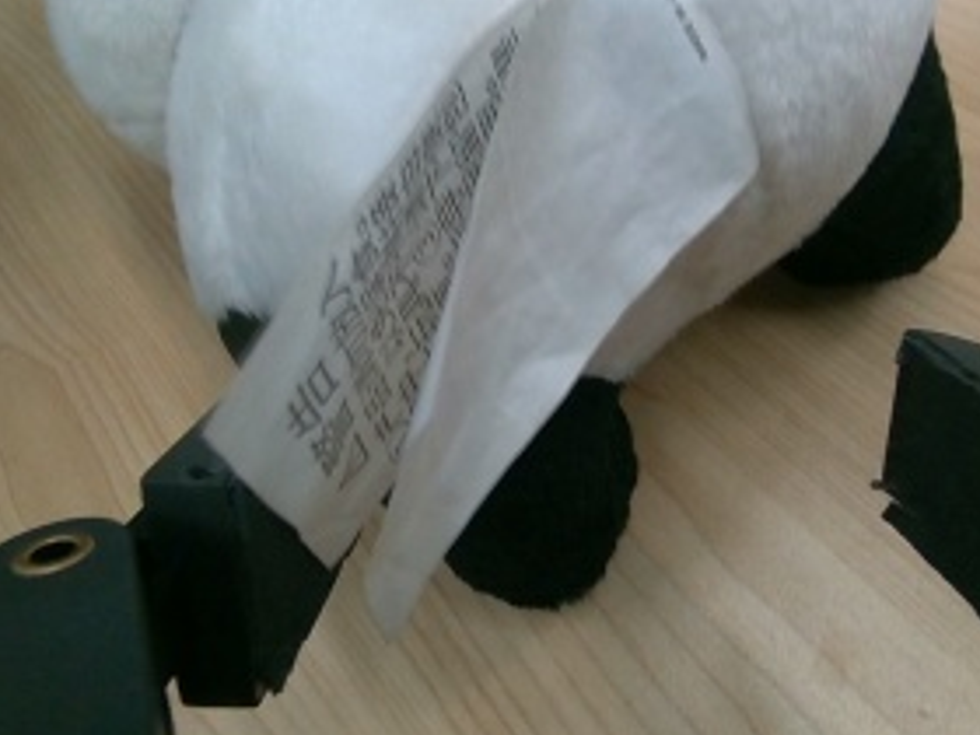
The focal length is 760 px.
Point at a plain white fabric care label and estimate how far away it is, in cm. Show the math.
Pixel: (631, 110)
Endpoints: (290, 524), (694, 9)
Span in the image = sqrt((694 - 290)**2 + (524 - 9)**2) = 655 px
Real span ~ 7.3 cm
Depth = focal length * real span / span in the image = 760 * 7.3 / 655 = 8.5 cm
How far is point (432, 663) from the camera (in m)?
0.162
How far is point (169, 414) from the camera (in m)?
0.206
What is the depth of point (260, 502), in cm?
6.7
